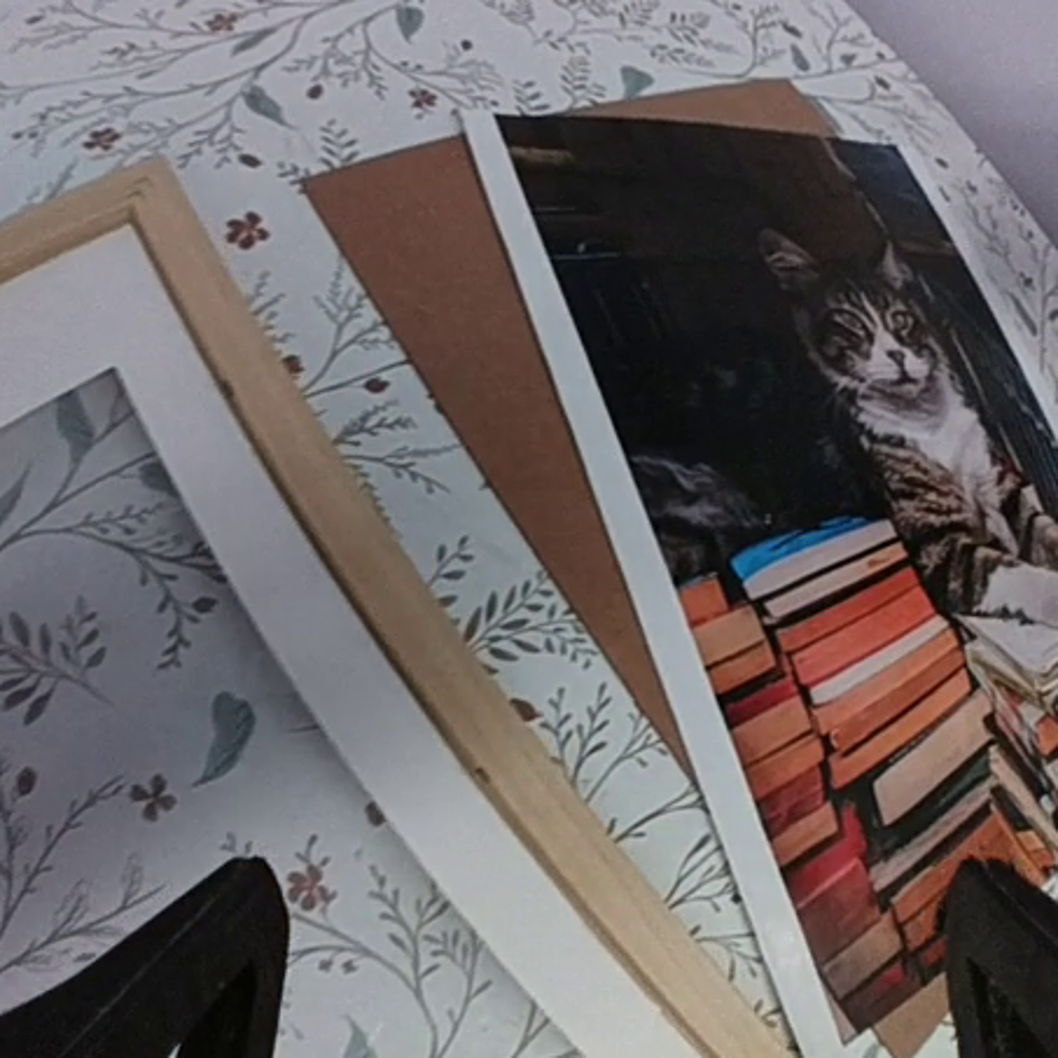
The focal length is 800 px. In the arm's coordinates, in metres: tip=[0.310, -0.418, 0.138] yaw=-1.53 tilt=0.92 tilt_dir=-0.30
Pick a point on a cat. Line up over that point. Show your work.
Cat: at (984, 545)
Where the gripper would land: (441, 870)
Offset right in the picture ≈ 0.238 m
Offset up in the picture ≈ 0.129 m
Picture right, in the arm's axes = (cos(yaw), sin(yaw)) = (cos(-1.53), sin(-1.53)) = (0.041, -0.999)
Picture up, in the arm's axes = (-sin(yaw), cos(yaw)) = (0.999, 0.041)
Move = offset right × picture right + offset up × picture up = 0.238 × (0.041, -0.999) + 0.129 × (0.999, 0.041) = (0.139, -0.232) m
Goal = tip + move = (0.310, -0.418) + (0.139, -0.232) = (0.449, -0.650) m
Distance to move = √(0.139² + (-0.232)²) = 0.270 m
Already lined up (within 0.02 m)? 0.270 ≥ 0.02, so no
